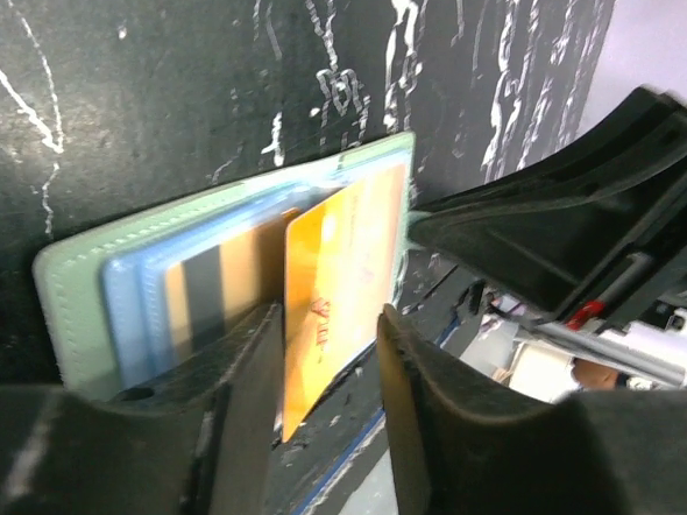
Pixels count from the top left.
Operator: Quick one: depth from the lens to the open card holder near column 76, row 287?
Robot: About 0.096 meters
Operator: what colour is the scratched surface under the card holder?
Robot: black with white scratches
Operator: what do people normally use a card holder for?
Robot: it's for keeping cards together and easy to carry.
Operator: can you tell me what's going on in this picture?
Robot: a robot gripper is reaching around an orange card that's sticking up from a card holder on a scratched dark surface.
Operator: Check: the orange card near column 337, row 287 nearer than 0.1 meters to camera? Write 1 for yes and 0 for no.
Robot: 0
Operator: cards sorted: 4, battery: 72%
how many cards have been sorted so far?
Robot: 4 cards have been sorted.
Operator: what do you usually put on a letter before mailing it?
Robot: a postage stamp
